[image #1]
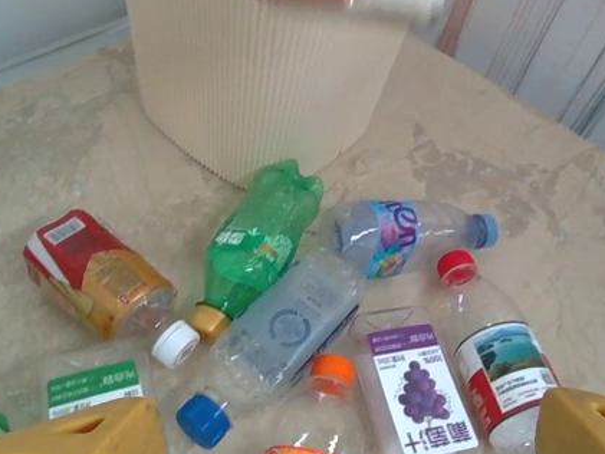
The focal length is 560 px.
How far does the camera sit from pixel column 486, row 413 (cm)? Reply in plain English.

Pixel column 486, row 413 lies at roughly 37.9 cm from the camera.

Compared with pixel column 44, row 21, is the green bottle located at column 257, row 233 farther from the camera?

no

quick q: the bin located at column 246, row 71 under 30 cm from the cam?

no

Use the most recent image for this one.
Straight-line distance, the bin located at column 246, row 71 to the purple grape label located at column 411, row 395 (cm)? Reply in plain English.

Taking depth into account, the bin located at column 246, row 71 and the purple grape label located at column 411, row 395 are 26.0 cm apart.

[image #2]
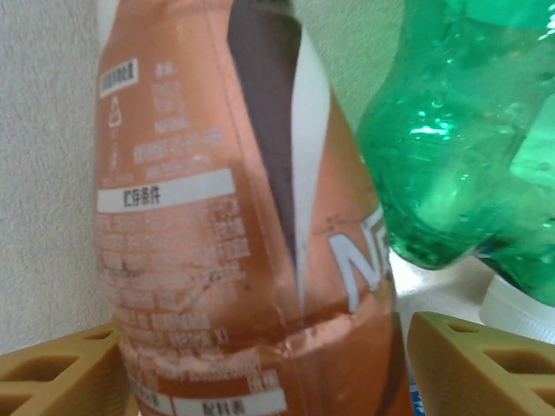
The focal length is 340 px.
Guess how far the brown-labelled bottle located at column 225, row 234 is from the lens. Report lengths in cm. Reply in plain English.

The range from the camera to the brown-labelled bottle located at column 225, row 234 is 4.6 cm.

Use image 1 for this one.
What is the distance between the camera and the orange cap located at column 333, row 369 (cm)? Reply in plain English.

Along the camera's viewing axis, the orange cap located at column 333, row 369 is 38.2 cm out.

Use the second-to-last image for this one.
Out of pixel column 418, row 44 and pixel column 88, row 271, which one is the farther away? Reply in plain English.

Between pixel column 418, row 44 and pixel column 88, row 271, the one lying at greater depth is pixel column 418, row 44.

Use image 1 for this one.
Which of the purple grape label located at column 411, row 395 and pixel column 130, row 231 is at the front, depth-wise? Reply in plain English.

Comparing how far the purple grape label located at column 411, row 395 and pixel column 130, row 231 are from the camera, the nearer is the purple grape label located at column 411, row 395.

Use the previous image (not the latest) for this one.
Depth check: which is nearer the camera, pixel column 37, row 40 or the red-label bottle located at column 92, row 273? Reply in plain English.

For pixel column 37, row 40 versus the red-label bottle located at column 92, row 273, closer to the camera is the red-label bottle located at column 92, row 273.

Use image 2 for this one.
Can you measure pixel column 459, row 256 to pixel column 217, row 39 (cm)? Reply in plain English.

As the crow flies, pixel column 459, row 256 to pixel column 217, row 39 is 6.5 cm.

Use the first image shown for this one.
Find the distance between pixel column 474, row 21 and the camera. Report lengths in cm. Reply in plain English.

Pixel column 474, row 21 is at a depth of 75.3 cm.

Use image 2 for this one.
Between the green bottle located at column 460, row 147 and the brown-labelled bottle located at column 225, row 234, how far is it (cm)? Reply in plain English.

As the crow flies, the brown-labelled bottle located at column 225, row 234 to the green bottle located at column 460, row 147 is 4.9 cm.

